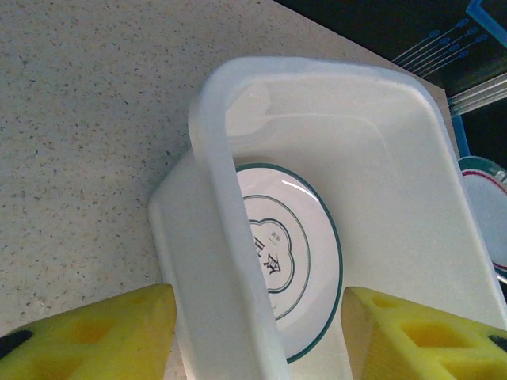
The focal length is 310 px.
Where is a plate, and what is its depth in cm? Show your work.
Location: (296, 243)
Endpoints: (273, 164), (323, 335)
Span in pixels = sqrt((323 - 273)^2 + (335 - 164)^2) = 178 px
Real span: about 17.0 cm
Depth = focal length * real span / span in pixels = 310 * 17.0 / 178 = 29.6 cm
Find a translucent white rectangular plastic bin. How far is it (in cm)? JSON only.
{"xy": [360, 130], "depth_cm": 28.6}
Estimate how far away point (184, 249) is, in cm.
20.9
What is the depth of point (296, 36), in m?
0.465
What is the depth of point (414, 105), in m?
0.253
